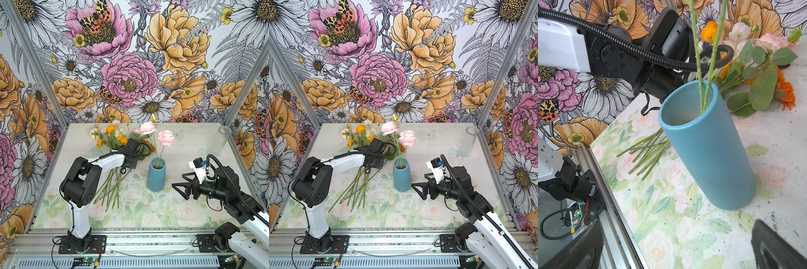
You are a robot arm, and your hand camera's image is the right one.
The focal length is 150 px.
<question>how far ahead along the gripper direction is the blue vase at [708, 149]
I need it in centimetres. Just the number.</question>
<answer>7.9</answer>
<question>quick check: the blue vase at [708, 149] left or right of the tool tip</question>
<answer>right</answer>
